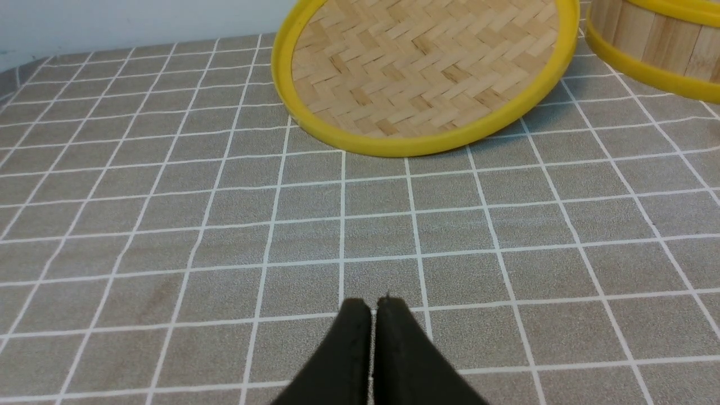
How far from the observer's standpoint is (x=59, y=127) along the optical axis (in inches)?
18.00

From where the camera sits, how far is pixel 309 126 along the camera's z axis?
41.2cm

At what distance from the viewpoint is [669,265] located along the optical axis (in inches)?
11.48

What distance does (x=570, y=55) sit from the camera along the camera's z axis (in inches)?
15.31

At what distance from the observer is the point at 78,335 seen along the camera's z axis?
0.29 metres

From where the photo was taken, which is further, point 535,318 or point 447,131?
point 447,131

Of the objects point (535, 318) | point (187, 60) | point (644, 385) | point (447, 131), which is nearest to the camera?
point (644, 385)

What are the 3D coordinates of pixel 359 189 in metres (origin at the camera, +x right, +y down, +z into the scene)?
(-0.002, -0.014, 0.363)

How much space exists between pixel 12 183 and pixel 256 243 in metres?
0.22

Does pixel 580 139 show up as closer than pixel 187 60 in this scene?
Yes

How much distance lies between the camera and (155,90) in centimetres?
49.4

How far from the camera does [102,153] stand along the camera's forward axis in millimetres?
421

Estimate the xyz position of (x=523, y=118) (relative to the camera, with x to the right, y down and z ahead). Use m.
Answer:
(0.129, -0.072, 0.408)

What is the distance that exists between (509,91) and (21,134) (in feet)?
1.39

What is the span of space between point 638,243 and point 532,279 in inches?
2.81

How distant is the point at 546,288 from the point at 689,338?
2.80 inches

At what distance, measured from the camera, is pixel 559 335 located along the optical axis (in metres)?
0.27

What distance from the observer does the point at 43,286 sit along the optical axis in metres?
0.32

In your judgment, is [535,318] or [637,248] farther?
[637,248]

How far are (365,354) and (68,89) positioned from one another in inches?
21.00

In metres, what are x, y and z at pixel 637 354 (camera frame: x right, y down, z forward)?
(0.136, 0.072, 0.253)

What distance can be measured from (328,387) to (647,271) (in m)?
0.27

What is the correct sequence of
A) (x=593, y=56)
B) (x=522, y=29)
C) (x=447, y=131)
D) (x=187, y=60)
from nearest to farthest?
(x=447, y=131)
(x=522, y=29)
(x=593, y=56)
(x=187, y=60)
